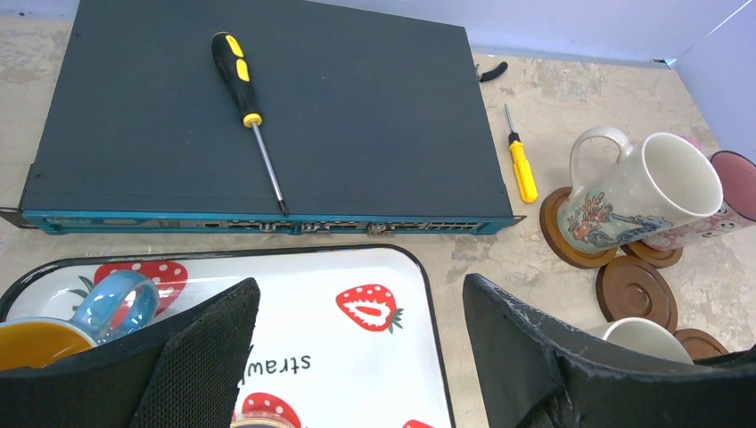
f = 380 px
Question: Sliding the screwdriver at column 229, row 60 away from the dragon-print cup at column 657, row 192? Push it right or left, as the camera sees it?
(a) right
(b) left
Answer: b

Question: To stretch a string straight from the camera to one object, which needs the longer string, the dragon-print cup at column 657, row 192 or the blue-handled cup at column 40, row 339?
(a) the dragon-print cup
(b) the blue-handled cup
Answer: a

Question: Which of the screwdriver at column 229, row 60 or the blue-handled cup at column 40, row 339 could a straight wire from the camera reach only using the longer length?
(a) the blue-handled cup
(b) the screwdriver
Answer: b

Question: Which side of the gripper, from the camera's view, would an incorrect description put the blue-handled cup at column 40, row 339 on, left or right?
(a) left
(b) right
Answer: b

